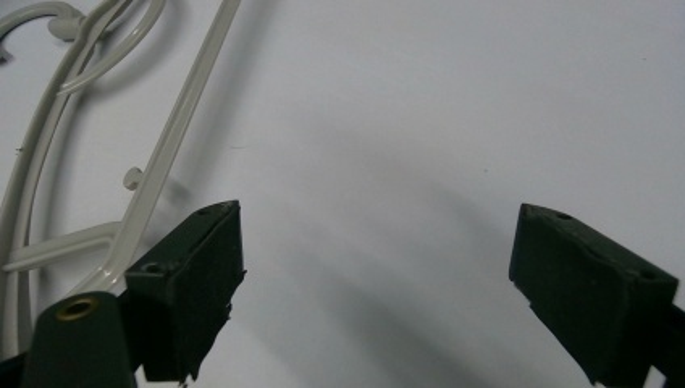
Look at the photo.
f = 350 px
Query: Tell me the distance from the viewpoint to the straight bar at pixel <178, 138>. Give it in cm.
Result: It's roughly 15.9 centimetres from the lens.
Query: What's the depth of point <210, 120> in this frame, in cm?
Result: 19.1 centimetres from the camera.
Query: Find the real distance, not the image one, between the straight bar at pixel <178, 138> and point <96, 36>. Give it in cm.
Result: It comes to 12.9 centimetres.
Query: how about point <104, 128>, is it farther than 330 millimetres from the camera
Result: no
